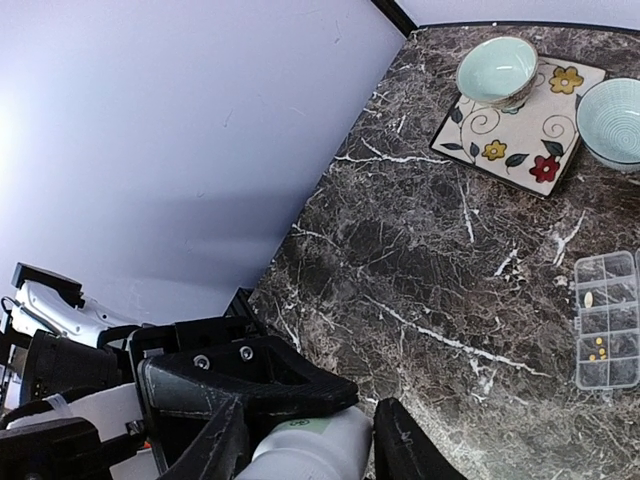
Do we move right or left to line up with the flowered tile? Right
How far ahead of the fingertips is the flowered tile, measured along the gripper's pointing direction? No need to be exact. Approximately 314 millimetres
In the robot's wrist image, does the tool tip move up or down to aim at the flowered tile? Up
